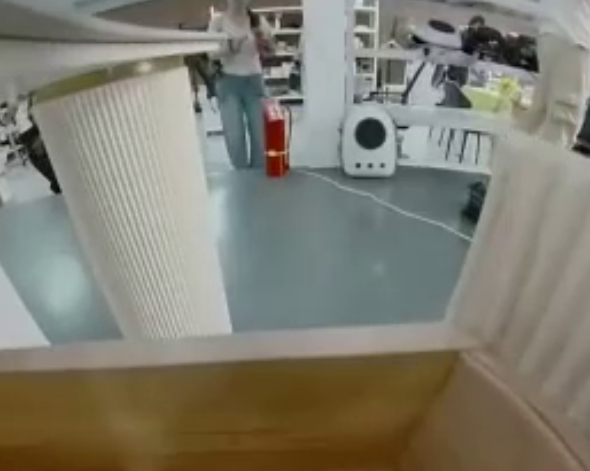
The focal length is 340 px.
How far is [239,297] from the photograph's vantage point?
1170 mm

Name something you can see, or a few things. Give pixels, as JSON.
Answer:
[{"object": "open drawer", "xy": [187, 391]}]

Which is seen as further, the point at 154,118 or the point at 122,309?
the point at 122,309

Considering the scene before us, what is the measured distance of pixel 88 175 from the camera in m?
0.55

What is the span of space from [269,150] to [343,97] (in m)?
0.57

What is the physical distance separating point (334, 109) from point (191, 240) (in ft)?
5.90

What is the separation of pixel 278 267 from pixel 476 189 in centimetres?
109.4

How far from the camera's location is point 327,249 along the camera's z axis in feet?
4.75

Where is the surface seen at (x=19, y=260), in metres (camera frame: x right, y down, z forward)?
(-1.377, 0.034, 1.477)

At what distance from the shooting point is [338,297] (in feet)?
3.82

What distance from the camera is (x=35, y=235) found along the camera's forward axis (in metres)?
1.71

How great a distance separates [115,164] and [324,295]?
0.81 meters

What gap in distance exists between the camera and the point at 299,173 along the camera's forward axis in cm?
226.8

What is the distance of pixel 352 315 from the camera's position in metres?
1.08

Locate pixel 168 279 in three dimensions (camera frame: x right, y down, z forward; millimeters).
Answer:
(-260, 81, 692)

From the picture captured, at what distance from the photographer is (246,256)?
4.637ft

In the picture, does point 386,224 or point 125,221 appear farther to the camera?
point 386,224

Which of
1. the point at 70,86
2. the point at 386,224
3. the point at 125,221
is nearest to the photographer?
the point at 70,86
